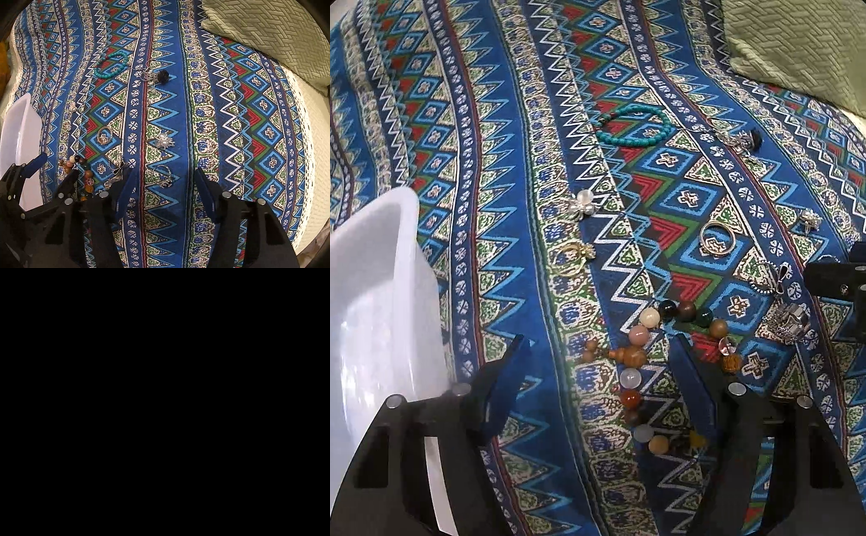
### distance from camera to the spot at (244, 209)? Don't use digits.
six centimetres

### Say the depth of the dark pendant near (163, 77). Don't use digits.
fourteen centimetres

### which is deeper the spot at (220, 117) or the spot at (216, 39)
the spot at (216, 39)

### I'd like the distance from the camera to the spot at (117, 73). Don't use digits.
seventeen centimetres

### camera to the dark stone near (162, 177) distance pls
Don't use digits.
thirteen centimetres

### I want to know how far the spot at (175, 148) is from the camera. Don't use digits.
thirteen centimetres

